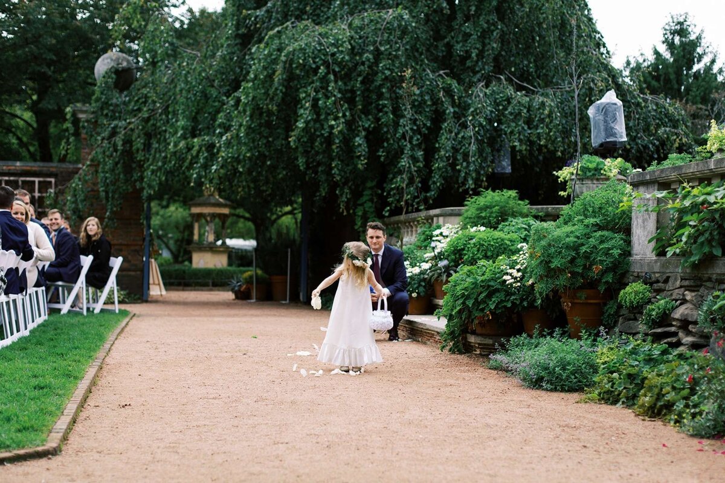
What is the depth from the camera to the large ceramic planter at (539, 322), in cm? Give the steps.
Opposite edges: (522, 321), (551, 321)
Physical size across the line of sight ≈ 31.7 cm
Size in the image = 551 − 522 = 29 px
Focal length ≈ 820 px
Distance = focal length × physical size ÷ size in the image = 820 × 31.7 ÷ 29 = 896.3 cm
